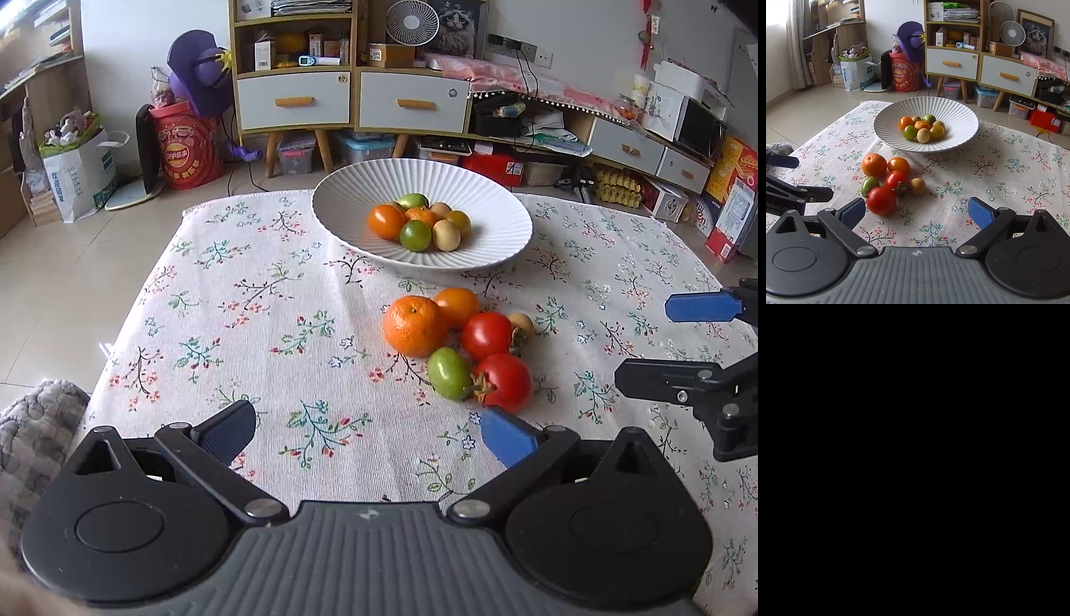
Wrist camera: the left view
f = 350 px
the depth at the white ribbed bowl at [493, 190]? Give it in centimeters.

Its depth is about 34.6 cm.

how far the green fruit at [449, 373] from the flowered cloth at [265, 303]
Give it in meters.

Just about 0.151 m.

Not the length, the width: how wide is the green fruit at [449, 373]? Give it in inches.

The green fruit at [449, 373]: about 1.0 in.

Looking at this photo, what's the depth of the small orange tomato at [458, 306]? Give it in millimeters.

Approximately 243 mm.

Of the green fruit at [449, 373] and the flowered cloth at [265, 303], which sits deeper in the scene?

The farther one is the flowered cloth.

